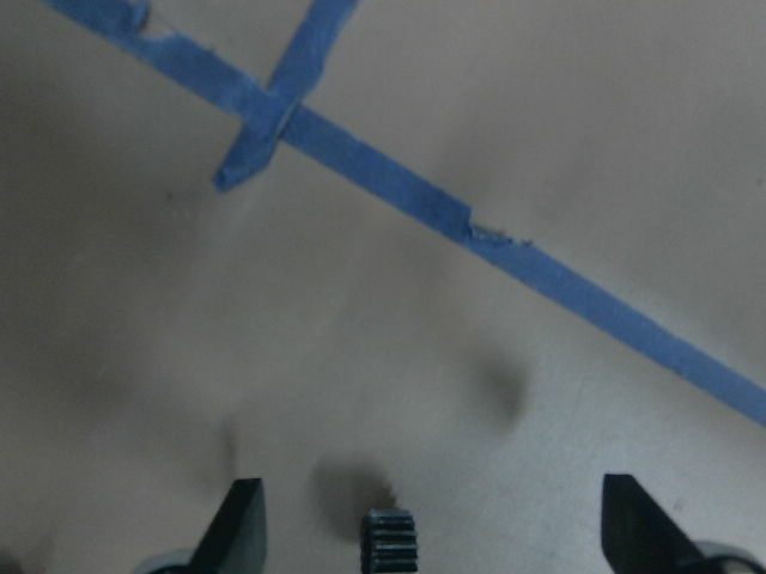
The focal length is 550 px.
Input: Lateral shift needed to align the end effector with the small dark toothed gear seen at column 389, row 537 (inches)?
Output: 0.5 left
